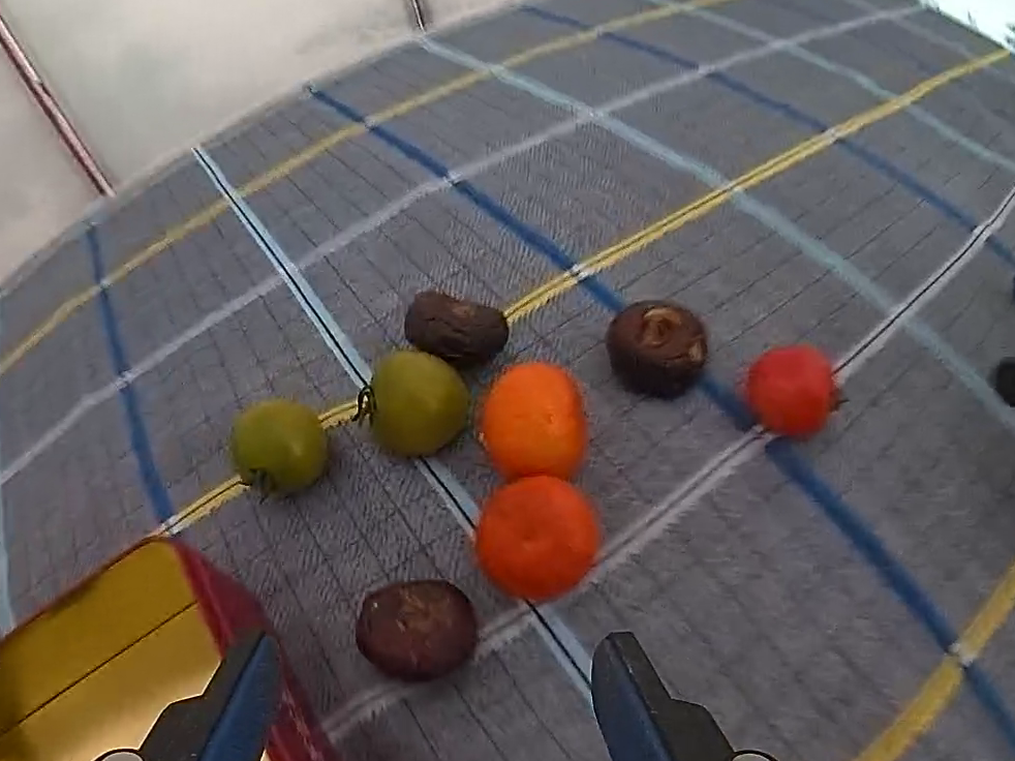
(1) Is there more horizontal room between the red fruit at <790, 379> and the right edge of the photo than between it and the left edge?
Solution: no
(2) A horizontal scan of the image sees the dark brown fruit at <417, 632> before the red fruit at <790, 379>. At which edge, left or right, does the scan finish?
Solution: right
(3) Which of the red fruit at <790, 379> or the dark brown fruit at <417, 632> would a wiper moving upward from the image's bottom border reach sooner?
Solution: the dark brown fruit
